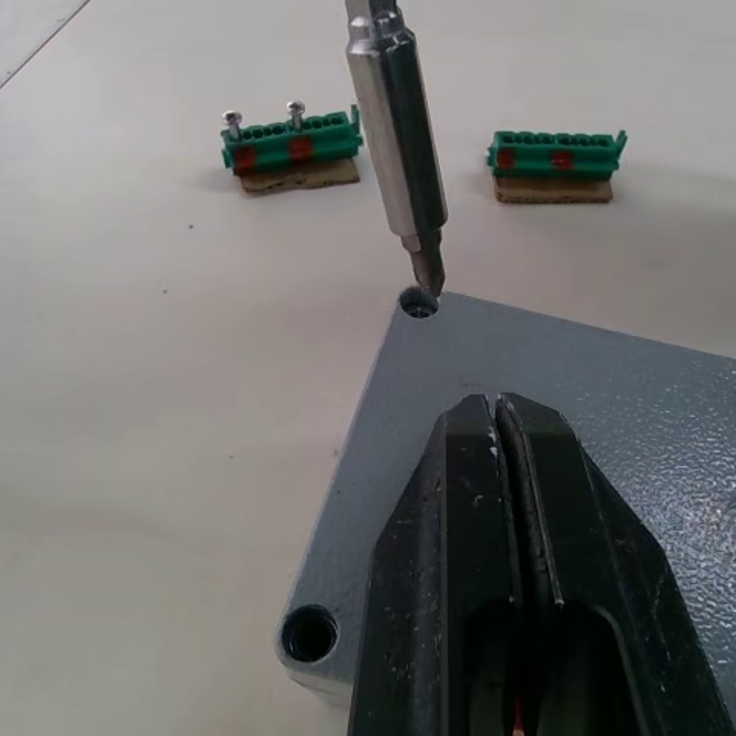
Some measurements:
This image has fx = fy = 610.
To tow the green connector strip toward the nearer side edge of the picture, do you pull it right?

yes

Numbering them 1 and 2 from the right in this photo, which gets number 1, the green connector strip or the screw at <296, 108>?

the green connector strip

